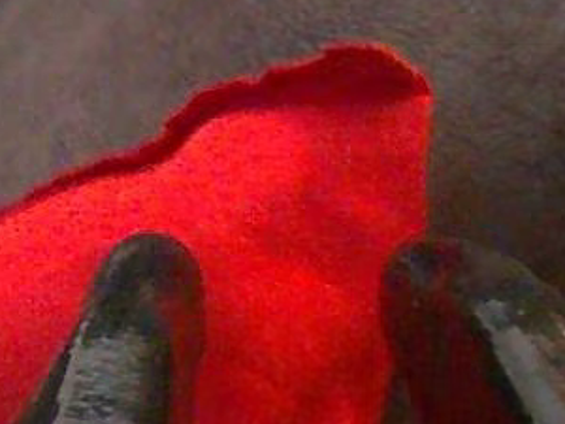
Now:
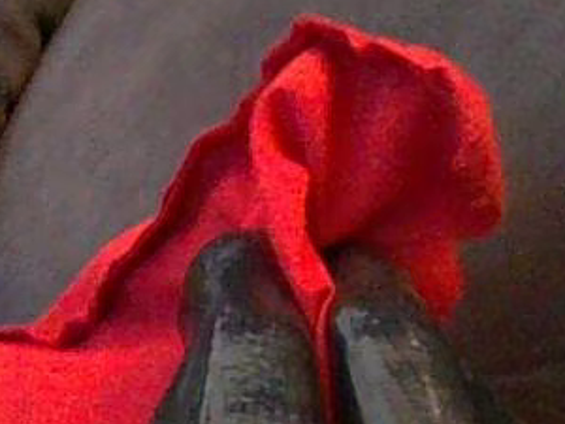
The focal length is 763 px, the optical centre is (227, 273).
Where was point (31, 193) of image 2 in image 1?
out of view
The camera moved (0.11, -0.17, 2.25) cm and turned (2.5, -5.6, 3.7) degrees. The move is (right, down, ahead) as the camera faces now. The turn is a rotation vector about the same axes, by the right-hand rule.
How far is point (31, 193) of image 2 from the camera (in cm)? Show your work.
In image 1: out of view, so can't triangulate
Depth by eye: about 25.4 cm
